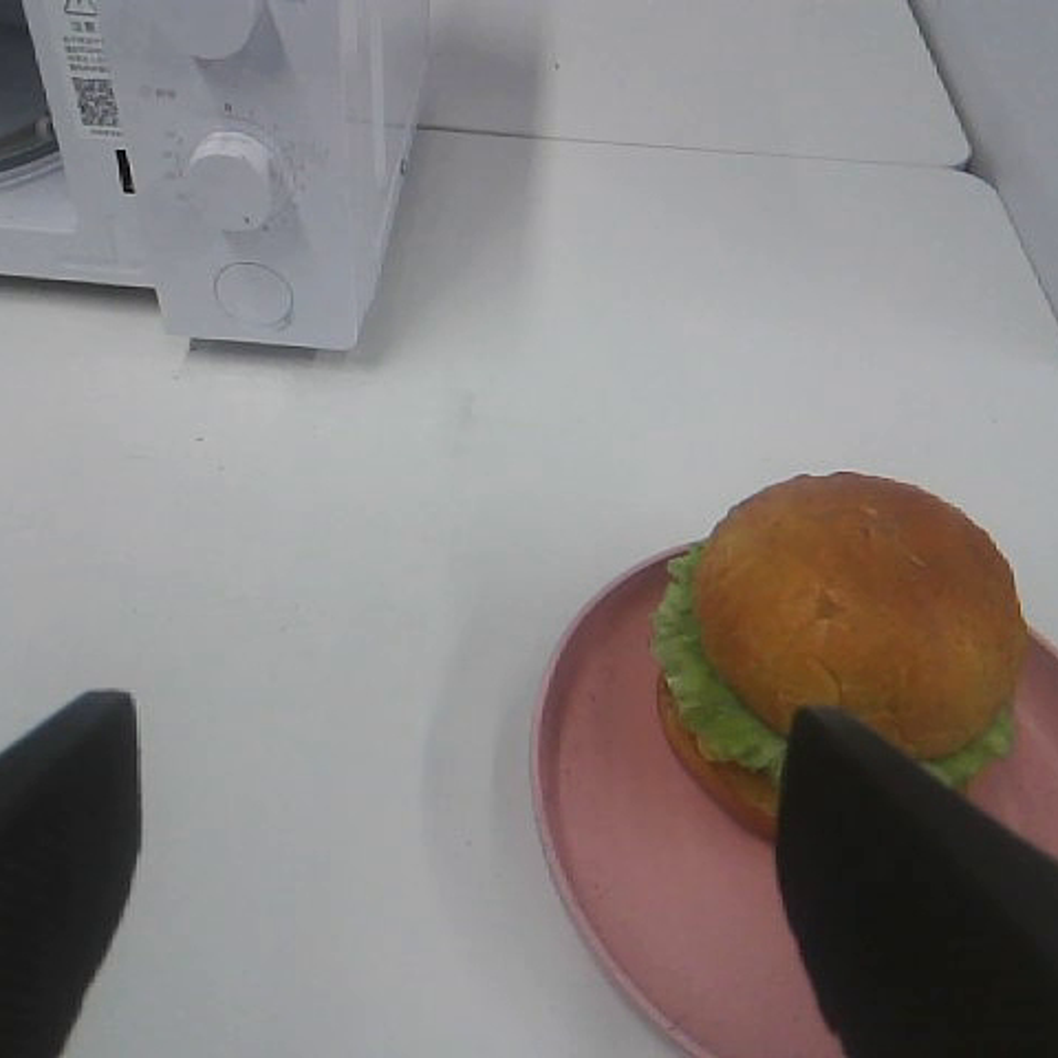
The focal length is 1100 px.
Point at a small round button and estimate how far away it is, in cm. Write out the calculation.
Location: (254, 296)
Edge pixels: (217, 281), (293, 306)
Size in the image = sqrt((293 - 217)^2 + (306 - 281)^2) = 80 px
Physical size: about 3.4 cm
Depth = focal length * physical size / size in the image = 1100 * 3.4 / 80 = 46.8 cm
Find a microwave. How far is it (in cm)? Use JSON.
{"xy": [203, 153], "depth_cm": 43.2}
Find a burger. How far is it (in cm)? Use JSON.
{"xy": [851, 594], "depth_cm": 31.3}
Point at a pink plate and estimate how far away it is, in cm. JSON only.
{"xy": [664, 882], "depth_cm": 35.4}
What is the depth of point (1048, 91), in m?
0.602
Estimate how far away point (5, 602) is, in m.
0.430
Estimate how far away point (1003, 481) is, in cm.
48.6
